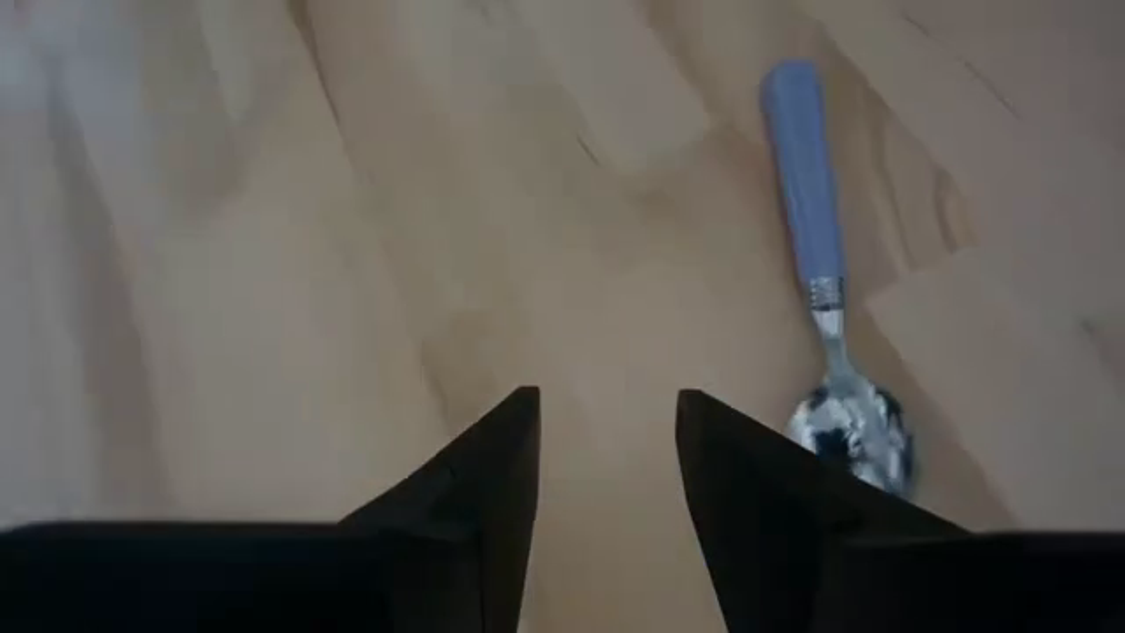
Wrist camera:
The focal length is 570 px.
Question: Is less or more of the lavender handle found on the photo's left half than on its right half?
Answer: less

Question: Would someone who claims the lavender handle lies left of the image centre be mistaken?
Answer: yes

